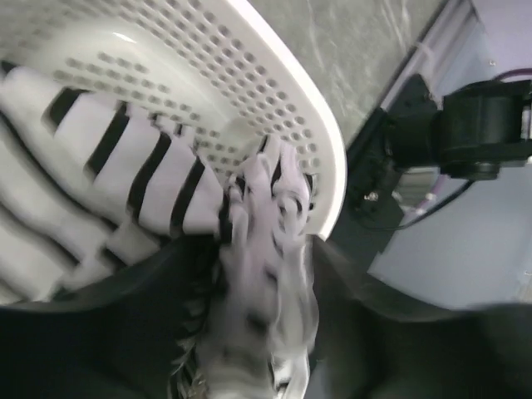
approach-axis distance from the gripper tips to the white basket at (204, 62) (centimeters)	15.5
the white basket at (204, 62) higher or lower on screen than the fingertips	higher
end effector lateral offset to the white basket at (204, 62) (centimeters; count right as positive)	-4.2
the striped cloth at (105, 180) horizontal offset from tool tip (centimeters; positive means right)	-5.5
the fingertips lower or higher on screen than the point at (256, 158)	lower
